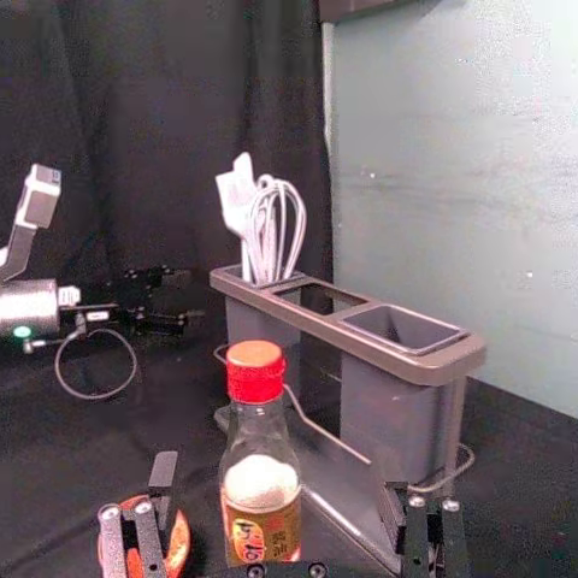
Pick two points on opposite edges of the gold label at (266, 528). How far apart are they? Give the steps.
Physical span ≈ 4.1 cm
Edge pixels: (225, 531), (300, 527)
Apparent span = √((300 − 225)² + (531 − 527)²) = 75 px
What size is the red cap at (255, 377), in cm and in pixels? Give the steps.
Physical span ≈ 3.3 cm
Edge pixels: (255, 341), (255, 402)
Apparent span = 402 − 341 = 61 px
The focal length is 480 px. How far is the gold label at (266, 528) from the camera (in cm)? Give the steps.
Distance = focal length × physical span / apparent span = 480 × 4.1 / 75 = 26.2 cm
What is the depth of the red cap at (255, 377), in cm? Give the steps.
Distance = focal length × physical span / apparent span = 480 × 3.3 / 61 = 26.0 cm
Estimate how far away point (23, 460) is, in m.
0.44
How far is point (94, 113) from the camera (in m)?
0.84
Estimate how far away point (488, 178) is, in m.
0.77
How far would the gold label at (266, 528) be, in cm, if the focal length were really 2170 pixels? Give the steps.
Distance = focal length × physical span / apparent span = 2170 × 4.1 / 75 = 118.6 cm
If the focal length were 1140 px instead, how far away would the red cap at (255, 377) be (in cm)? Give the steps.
Distance = focal length × physical span / apparent span = 1140 × 3.3 / 61 = 61.7 cm
